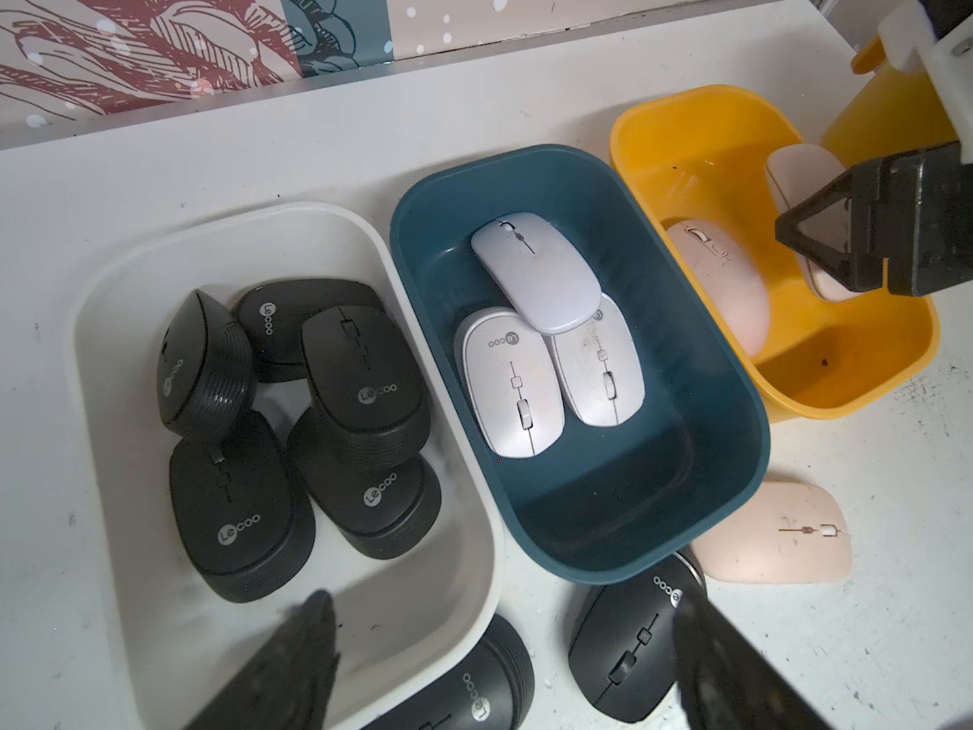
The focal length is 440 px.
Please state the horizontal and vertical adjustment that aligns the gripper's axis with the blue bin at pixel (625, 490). 81 millimetres to the right, 116 millimetres down
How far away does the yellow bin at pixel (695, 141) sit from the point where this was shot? about 390 millimetres
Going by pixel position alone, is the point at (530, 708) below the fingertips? yes
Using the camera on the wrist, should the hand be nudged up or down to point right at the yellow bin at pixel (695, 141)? up
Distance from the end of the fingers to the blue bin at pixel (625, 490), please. about 214 millimetres
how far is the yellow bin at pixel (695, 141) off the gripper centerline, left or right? 171 millimetres to the right
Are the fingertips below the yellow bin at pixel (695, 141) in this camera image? yes
